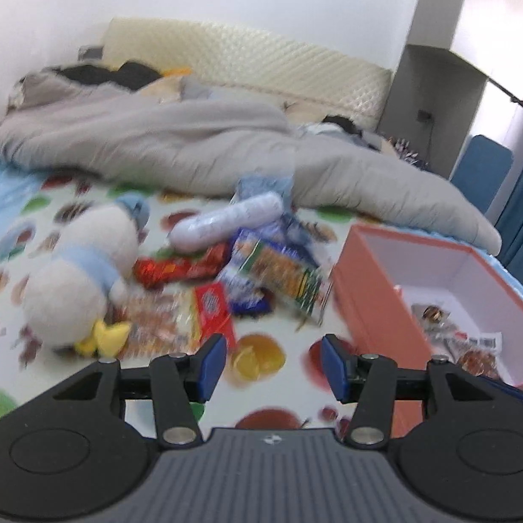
Raising the minimum range of a depth filter until one of the white bottle at x=195, y=233 or the plush duck is dropped, which goes first?
Options: the plush duck | the white bottle
the plush duck
After exchanging the positions of the white bottle at x=195, y=233 and the plush duck, would the camera see the plush duck as the nearer of the two?
Options: yes | no
no
To push the salmon-pink box at x=431, y=265 aside, should the gripper travel along the left or right part of the frame?
Options: right | left
right
After rotating the picture a whole turn, is the plush duck on the right or left of the white bottle at x=195, y=233?
Options: left | right
left
Sweeping your gaze from the left side of the picture, which of the white bottle at x=195, y=233 or the plush duck would you notice later?
Options: the white bottle | the plush duck
the white bottle
